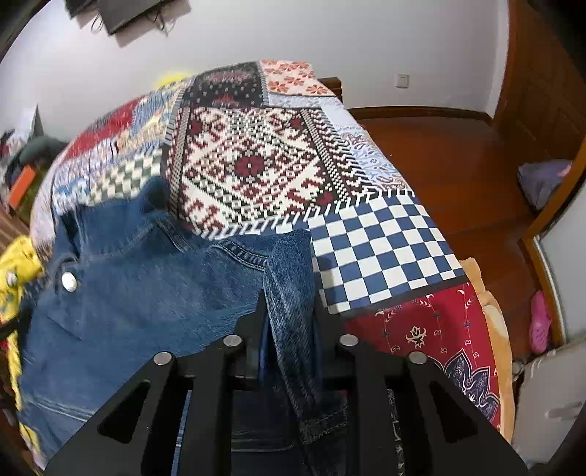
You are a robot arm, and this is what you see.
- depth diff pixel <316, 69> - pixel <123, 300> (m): 0.774
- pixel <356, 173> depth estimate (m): 0.234
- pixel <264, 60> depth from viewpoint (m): 0.424
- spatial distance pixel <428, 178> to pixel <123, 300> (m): 1.110
